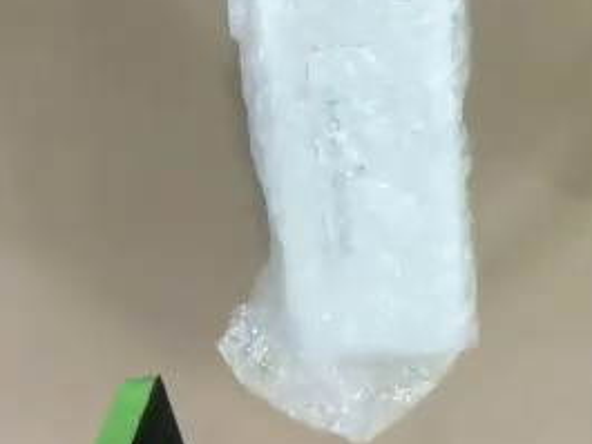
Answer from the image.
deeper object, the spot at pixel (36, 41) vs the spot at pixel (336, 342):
spot at pixel (36, 41)
